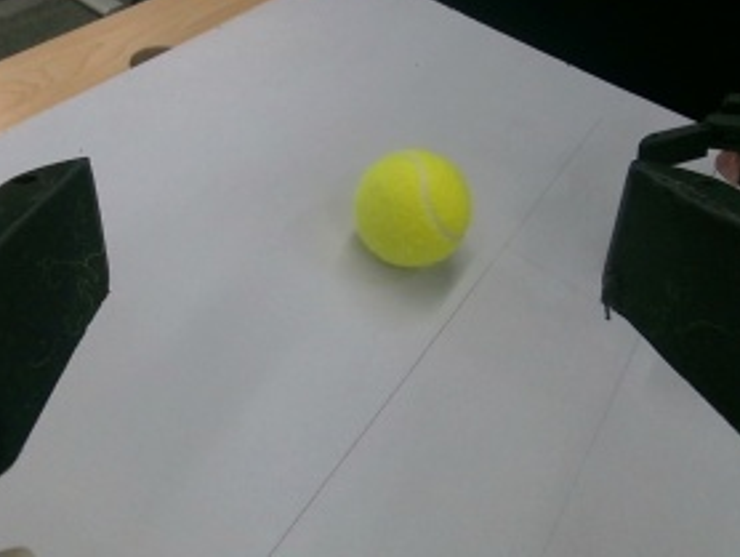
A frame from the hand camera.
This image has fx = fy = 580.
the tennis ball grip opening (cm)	6.2
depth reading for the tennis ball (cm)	30.3
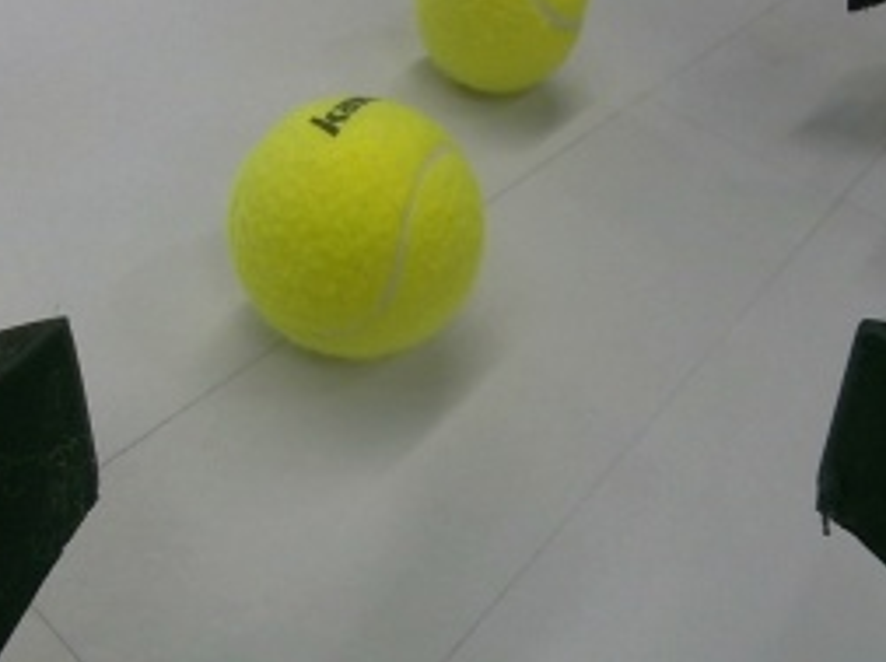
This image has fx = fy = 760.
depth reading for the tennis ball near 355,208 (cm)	16.9
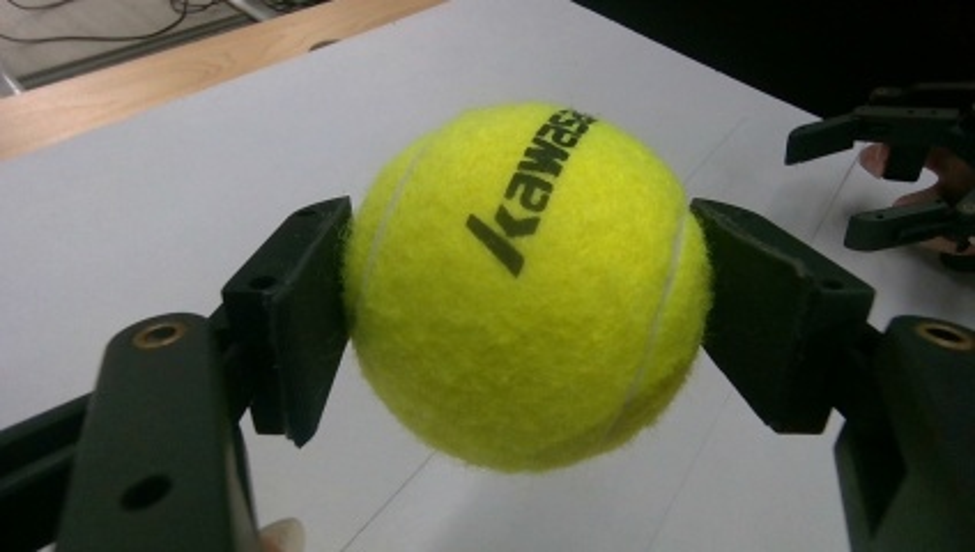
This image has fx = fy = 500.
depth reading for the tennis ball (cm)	7.8
